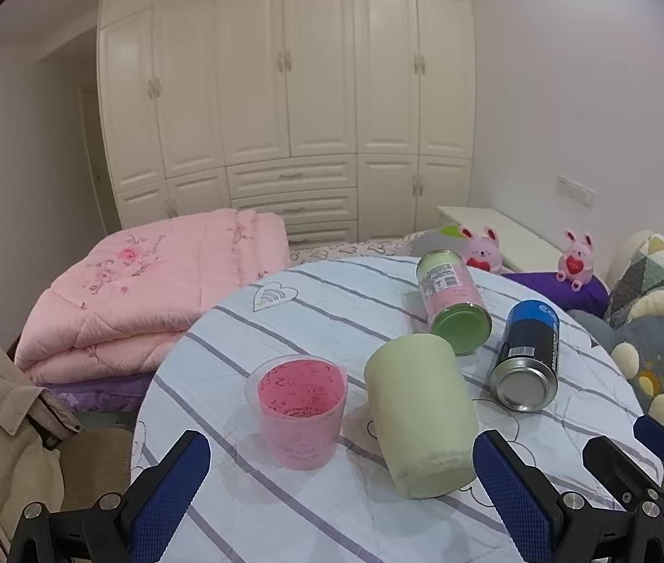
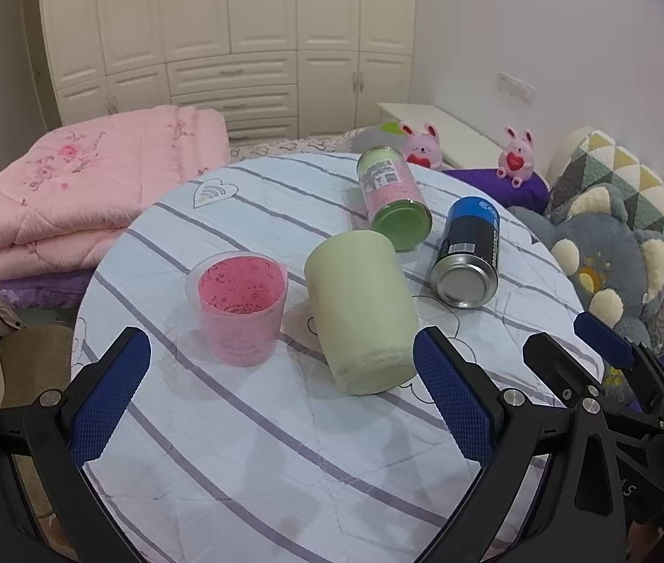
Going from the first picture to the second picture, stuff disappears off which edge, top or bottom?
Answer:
top
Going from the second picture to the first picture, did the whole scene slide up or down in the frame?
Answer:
down
